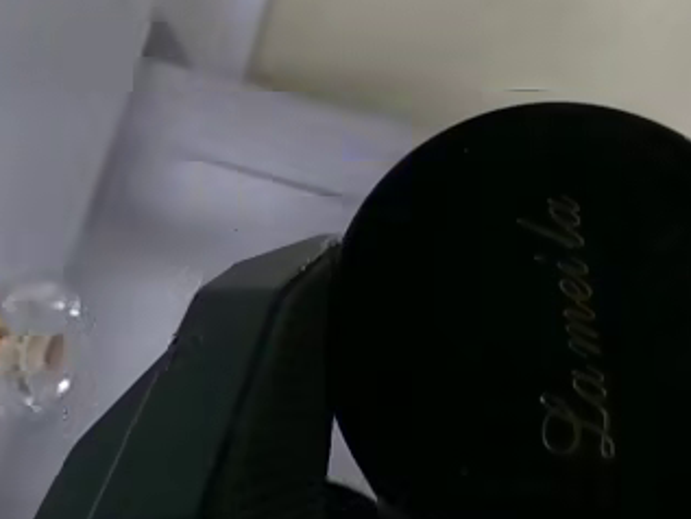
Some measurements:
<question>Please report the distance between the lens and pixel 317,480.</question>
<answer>About 0.087 m.</answer>
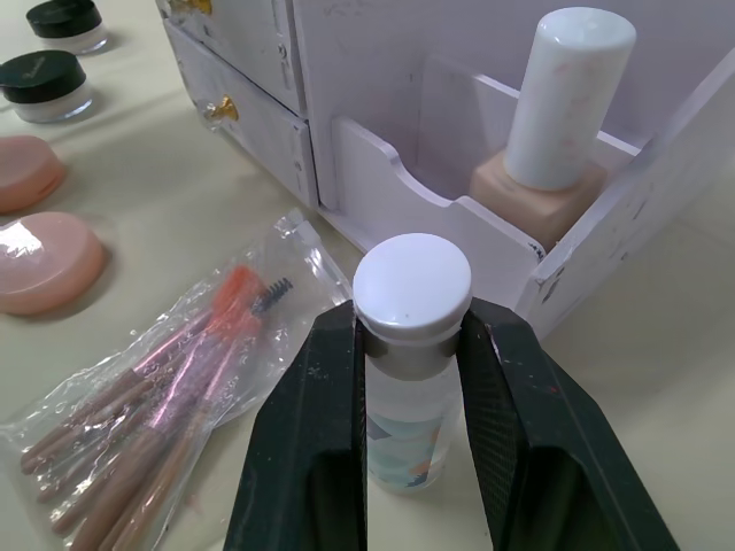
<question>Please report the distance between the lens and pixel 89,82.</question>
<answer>About 0.330 m.</answer>
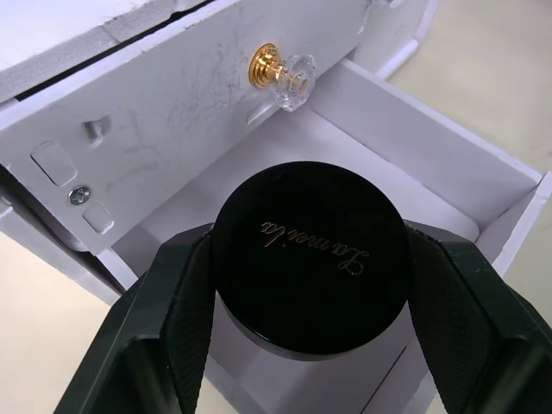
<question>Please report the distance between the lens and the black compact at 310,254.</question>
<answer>About 0.083 m.</answer>
